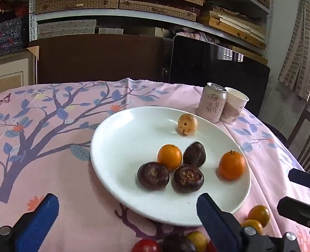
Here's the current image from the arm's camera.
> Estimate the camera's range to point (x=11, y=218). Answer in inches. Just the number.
5
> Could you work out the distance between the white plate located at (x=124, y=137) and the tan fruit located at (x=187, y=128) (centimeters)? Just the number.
12
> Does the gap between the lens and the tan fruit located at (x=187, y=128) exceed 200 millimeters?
Yes
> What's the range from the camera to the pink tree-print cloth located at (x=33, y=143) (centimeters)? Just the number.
24
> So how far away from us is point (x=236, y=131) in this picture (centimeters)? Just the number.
41
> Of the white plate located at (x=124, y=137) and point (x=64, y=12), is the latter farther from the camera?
Yes
